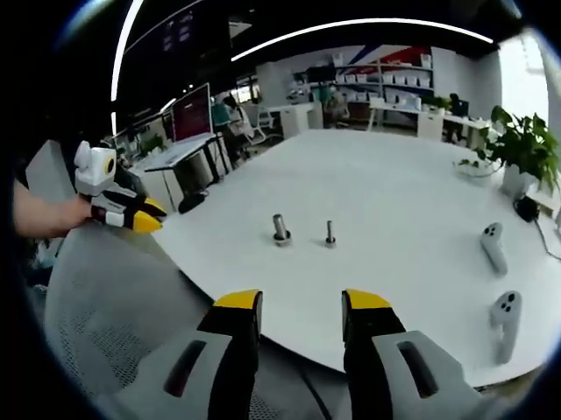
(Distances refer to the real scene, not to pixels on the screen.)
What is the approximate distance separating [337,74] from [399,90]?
6.220 feet

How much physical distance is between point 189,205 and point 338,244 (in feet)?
1.684

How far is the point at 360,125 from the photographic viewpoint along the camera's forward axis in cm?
431.6

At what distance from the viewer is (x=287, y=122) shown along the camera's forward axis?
11.501 ft

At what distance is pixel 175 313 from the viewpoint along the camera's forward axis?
0.882ft

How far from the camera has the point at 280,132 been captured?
3.904 meters

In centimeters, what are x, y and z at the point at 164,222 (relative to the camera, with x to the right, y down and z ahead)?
(-46.4, 4.3, 54.8)

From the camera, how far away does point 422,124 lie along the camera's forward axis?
2.050m

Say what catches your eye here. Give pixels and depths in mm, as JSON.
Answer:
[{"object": "threaded stud", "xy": [280, 230], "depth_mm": 364}, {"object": "thinner bolt", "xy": [330, 233], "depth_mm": 341}]

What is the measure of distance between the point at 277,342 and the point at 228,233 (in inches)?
11.70

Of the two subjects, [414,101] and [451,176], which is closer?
[451,176]

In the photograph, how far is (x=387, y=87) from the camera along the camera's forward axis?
377.9 cm

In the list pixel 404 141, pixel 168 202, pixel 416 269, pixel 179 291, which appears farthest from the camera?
pixel 168 202

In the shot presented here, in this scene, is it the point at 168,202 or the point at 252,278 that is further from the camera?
the point at 168,202

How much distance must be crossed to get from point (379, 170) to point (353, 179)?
122mm

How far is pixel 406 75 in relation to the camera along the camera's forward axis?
3.240 m

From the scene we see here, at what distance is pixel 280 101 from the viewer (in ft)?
16.683

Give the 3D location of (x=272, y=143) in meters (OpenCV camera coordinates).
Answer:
(-0.487, -1.515, 3.948)
